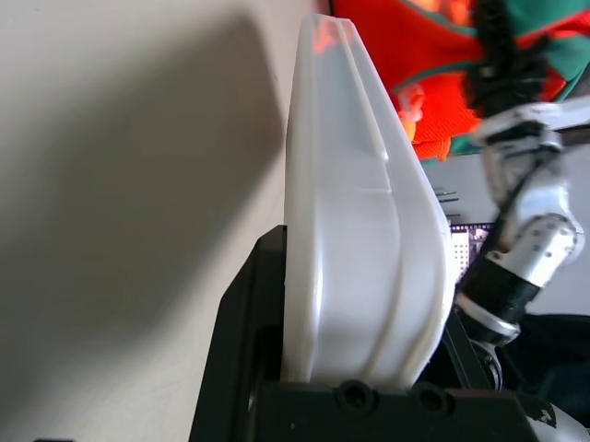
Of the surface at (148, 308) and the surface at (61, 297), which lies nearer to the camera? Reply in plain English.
The surface at (61, 297) is nearer the lens.
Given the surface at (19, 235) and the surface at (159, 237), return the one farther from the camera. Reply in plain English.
I'd go with the surface at (159, 237).
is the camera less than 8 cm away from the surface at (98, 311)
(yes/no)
no
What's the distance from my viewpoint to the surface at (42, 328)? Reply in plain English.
Estimated at 10.3 cm.
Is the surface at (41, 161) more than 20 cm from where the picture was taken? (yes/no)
no
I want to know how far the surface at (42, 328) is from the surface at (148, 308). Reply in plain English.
Best guess: 4.0 cm.
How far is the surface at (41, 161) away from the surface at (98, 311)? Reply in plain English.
It comes to 5.0 cm.
